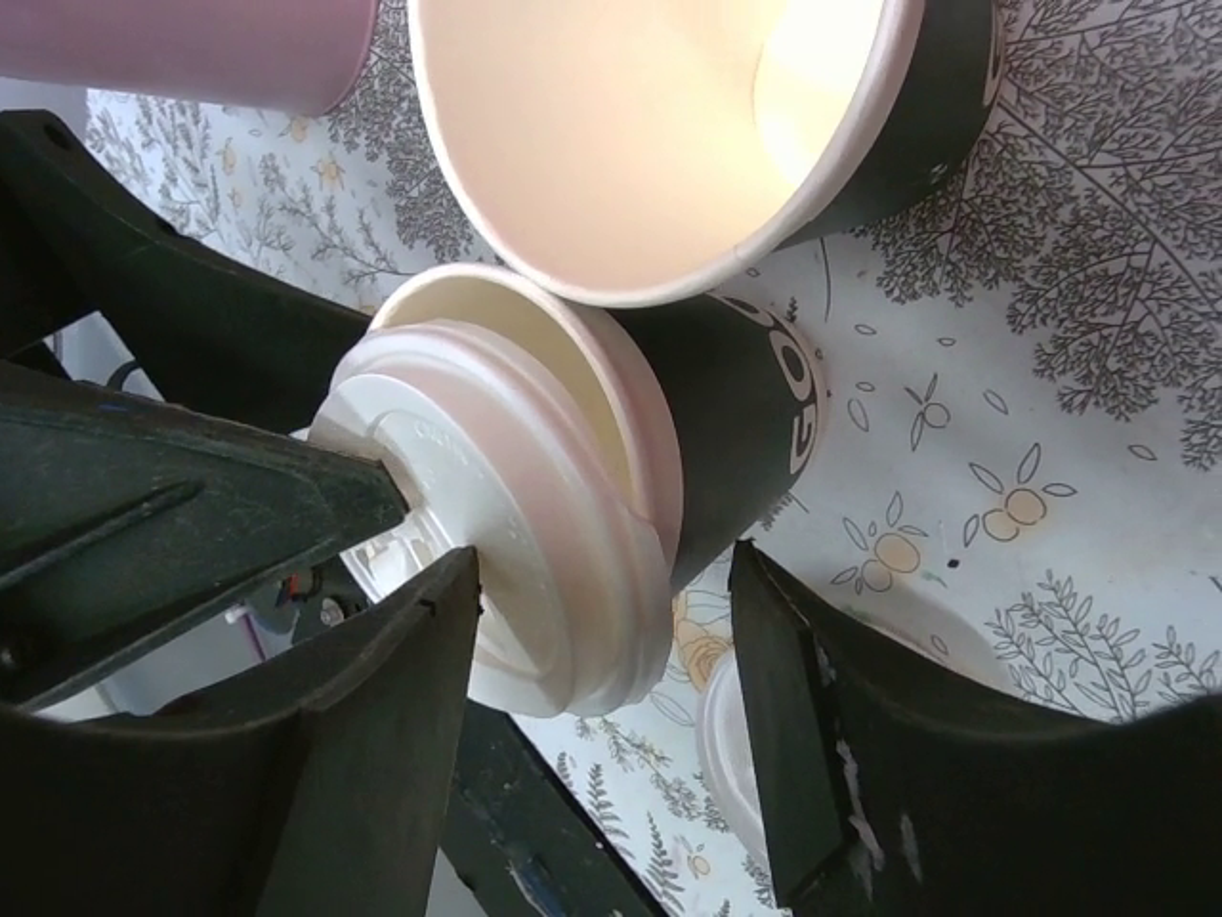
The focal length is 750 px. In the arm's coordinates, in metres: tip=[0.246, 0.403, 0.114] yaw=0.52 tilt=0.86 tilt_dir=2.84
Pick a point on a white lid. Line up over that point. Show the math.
White lid: at (485, 447)
Going straight down, the gripper lands at: (604, 563)
Offset right in the picture ≈ -0.006 m
Offset up in the picture ≈ 0.028 m
Picture right, in the arm's axes = (cos(yaw), sin(yaw)) = (cos(0.52), sin(0.52)) = (0.868, 0.497)
Picture up, in the arm's axes = (-sin(yaw), cos(yaw)) = (-0.497, 0.868)
Move = offset right × picture right + offset up × picture up = -0.006 × (0.868, 0.497) + 0.028 × (-0.497, 0.868) = (-0.019, 0.021) m
Target = tip + move = (0.246, 0.403) + (-0.019, 0.021) = (0.227, 0.424) m
Length of the move = √((-0.019)² + 0.021²) = 0.028 m
Lined up already (within 0.02 m)? 0.028 ≥ 0.02, so no
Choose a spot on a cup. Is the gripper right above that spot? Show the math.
Cup: at (634, 148)
Going straight down, the gripper lands at: (604, 563)
Offset right in the picture ≈ -0.018 m (measured parallel to the ground, though from here the point appears right of the landing spot)
Offset up in the picture ≈ 0.081 m
Picture right, in the arm's axes = (cos(yaw), sin(yaw)) = (cos(0.52), sin(0.52)) = (0.868, 0.497)
Picture up, in the arm's axes = (-sin(yaw), cos(yaw)) = (-0.497, 0.868)
Move = offset right × picture right + offset up × picture up = -0.018 × (0.868, 0.497) + 0.081 × (-0.497, 0.868) = (-0.056, 0.061) m
Target = tip + move = (0.246, 0.403) + (-0.056, 0.061) = (0.190, 0.464) m
Length of the move = √((-0.056)² + 0.061²) = 0.083 m
Lined up (within 0.02 m)? 0.083 ≥ 0.02, so no
